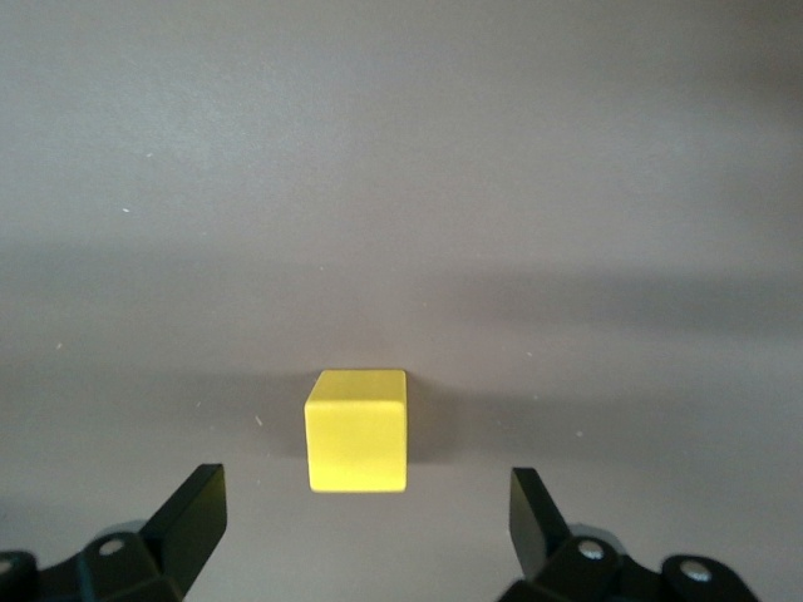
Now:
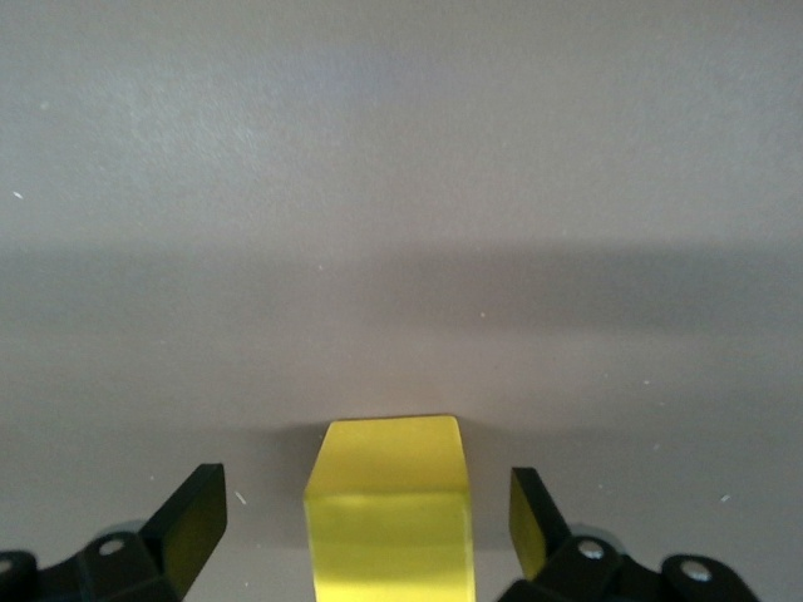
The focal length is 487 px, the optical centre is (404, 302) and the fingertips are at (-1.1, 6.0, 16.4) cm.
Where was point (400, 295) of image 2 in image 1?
[375, 290]
